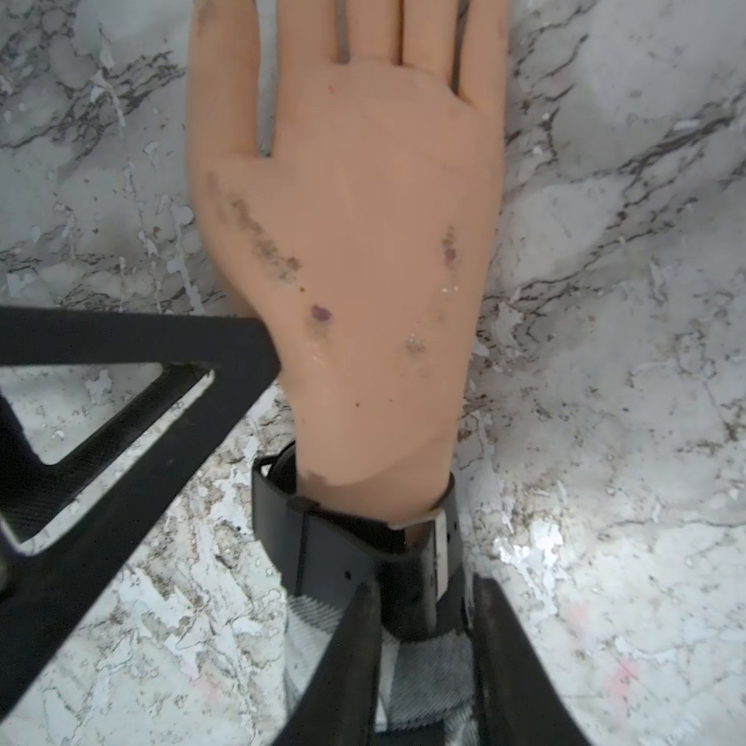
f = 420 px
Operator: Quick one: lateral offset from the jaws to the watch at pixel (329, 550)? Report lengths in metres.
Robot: Around 0.023 metres to the left.
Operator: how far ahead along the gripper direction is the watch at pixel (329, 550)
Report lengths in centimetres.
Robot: About 1.5 centimetres.
